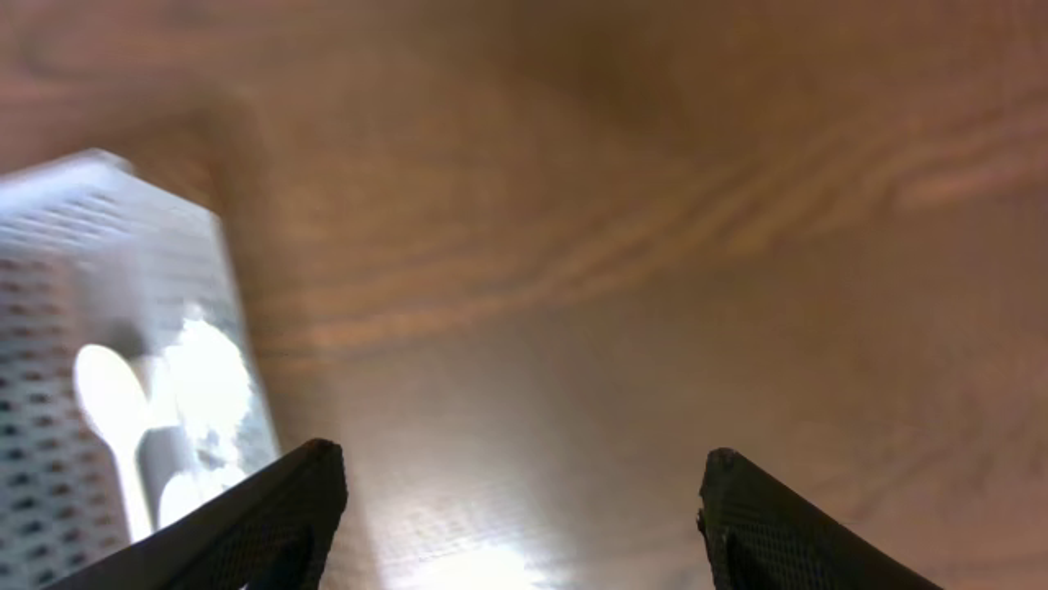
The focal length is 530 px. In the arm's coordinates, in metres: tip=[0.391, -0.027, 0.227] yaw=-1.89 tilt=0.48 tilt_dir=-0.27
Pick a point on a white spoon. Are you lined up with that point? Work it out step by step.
White spoon: at (110, 399)
Where the gripper would land: (530, 369)
Offset right in the image ≈ -0.272 m
Offset up in the image ≈ -0.022 m
Image right, in the arm's axes = (cos(yaw), sin(yaw)) = (cos(-1.89), sin(-1.89)) = (-0.314, -0.949)
Image up, in the arm's axes = (-sin(yaw), cos(yaw)) = (0.949, -0.314)
Move = offset right · image right + offset up · image up = -0.272 · (-0.314, -0.949) + (-0.022) · (0.949, -0.314) = (0.065, 0.265) m
Goal = tip + move = (0.391, -0.027) + (0.065, 0.265) = (0.456, 0.238) m
Length of the move = √(0.065² + 0.265²) = 0.273 m
Lined up (within 0.02 m)? 0.273 ≥ 0.02, so no
